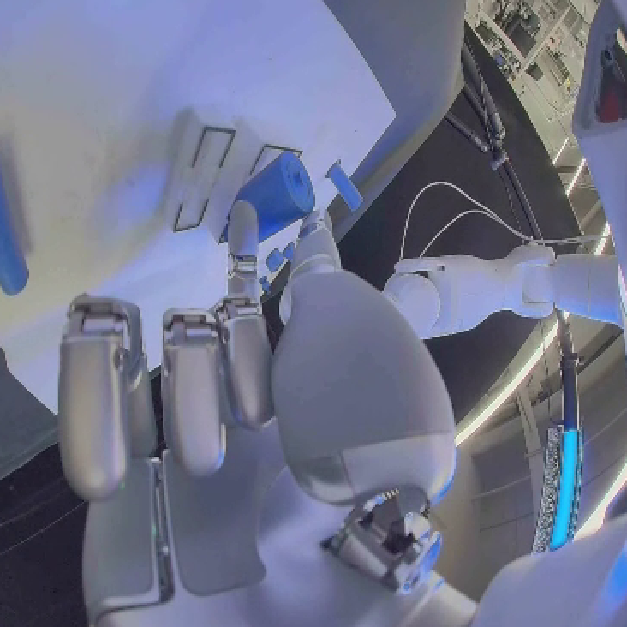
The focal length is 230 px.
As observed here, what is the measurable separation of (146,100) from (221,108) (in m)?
0.038

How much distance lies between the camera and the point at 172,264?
0.149 meters

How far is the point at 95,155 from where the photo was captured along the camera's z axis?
52 mm

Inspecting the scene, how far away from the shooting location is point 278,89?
10.0 cm

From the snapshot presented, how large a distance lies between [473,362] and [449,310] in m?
0.823

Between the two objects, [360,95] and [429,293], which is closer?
[360,95]

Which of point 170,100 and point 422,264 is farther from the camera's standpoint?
point 422,264

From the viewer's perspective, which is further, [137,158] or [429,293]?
[429,293]

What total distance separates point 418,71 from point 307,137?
0.187m

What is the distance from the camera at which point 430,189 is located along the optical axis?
629 millimetres

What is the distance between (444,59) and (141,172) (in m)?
0.391

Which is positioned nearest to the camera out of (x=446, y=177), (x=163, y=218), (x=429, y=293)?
(x=163, y=218)

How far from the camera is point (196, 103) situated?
7.3cm

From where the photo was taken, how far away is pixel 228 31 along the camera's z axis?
57mm

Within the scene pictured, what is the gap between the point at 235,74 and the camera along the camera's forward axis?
0.248ft

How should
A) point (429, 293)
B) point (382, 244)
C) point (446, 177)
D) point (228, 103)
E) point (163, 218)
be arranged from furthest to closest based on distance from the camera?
1. point (382, 244)
2. point (446, 177)
3. point (429, 293)
4. point (163, 218)
5. point (228, 103)

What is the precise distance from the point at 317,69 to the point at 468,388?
1.239 metres

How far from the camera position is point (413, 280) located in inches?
13.35

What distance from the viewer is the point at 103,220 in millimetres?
75

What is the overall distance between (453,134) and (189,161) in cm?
76.4

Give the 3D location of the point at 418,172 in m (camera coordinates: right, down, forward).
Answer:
(0.337, -0.338, 0.625)

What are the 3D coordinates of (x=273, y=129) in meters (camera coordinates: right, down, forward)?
(-0.023, -0.092, 0.123)

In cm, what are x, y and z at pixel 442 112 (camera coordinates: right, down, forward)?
(35.4, -40.2, 46.1)
